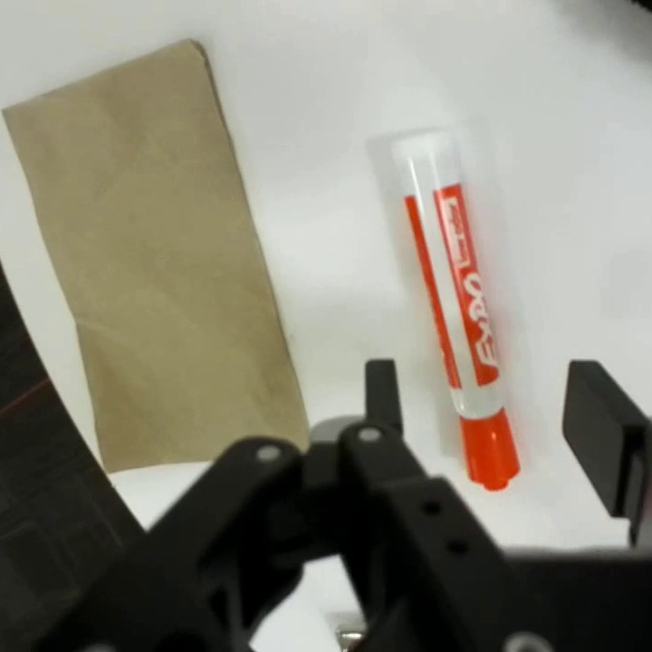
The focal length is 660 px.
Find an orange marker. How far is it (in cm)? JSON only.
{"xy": [427, 159], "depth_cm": 20.2}
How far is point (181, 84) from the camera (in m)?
0.23
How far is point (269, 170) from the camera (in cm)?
22.6
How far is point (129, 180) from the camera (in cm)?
24.8
